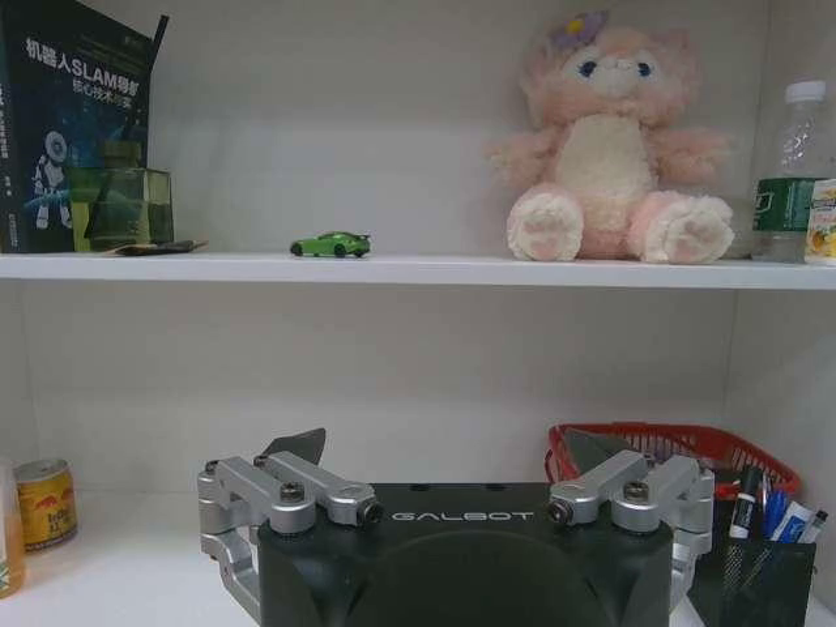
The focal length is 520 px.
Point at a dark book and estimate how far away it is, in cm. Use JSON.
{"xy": [72, 124], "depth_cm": 53.3}
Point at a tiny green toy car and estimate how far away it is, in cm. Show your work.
Location: (329, 243)
Opposite edges: (290, 244), (370, 244)
Size in pixels = 370 - 290 = 80 px
Physical size: about 8.1 cm
Depth = focal length * physical size / size in pixels = 520 * 8.1 / 80 = 52.6 cm
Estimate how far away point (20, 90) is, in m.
0.47
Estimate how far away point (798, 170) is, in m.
0.51
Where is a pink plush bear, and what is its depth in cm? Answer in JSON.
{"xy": [614, 145], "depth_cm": 52.6}
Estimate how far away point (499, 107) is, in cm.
63.6
